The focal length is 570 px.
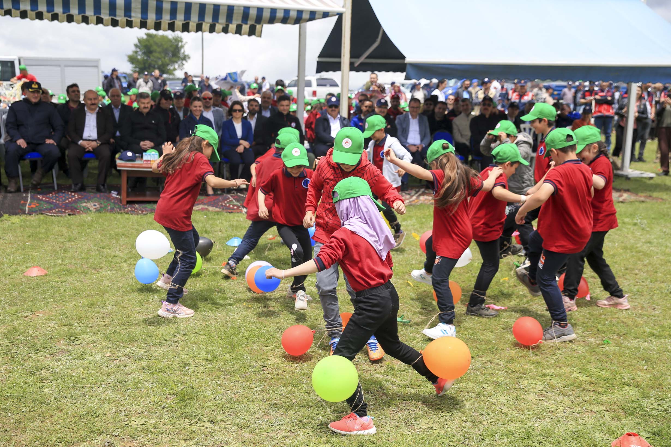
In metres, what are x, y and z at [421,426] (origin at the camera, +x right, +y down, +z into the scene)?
(0.56, 1.32, 3.68)

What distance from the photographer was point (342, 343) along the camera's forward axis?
3.59 m

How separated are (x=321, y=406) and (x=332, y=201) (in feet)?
5.25

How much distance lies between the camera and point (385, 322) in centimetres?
361

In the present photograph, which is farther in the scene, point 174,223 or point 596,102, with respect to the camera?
point 596,102

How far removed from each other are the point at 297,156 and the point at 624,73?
9.09m

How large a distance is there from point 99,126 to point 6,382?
773 centimetres

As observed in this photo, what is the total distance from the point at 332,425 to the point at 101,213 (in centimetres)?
686

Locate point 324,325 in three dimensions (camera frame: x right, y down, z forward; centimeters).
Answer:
(-10, 95, 530)

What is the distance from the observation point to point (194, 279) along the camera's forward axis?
6.39 metres

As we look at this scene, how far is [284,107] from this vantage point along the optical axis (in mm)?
11352

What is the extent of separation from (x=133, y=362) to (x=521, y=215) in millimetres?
3403

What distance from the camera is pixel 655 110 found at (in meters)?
20.1

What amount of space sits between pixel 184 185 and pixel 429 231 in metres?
2.82

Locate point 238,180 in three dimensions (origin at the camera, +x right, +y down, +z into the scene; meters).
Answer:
(-0.86, -0.38, 5.03)

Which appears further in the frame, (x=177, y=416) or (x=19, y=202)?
(x=19, y=202)

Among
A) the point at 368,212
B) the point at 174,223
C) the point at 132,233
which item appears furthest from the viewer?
the point at 132,233

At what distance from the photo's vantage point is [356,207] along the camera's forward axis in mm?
3555

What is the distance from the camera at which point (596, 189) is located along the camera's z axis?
550 cm

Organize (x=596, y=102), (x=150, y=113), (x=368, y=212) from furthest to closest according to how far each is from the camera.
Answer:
(x=596, y=102), (x=150, y=113), (x=368, y=212)

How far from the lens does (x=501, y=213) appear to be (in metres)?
5.30

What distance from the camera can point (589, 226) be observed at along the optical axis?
4.92 metres
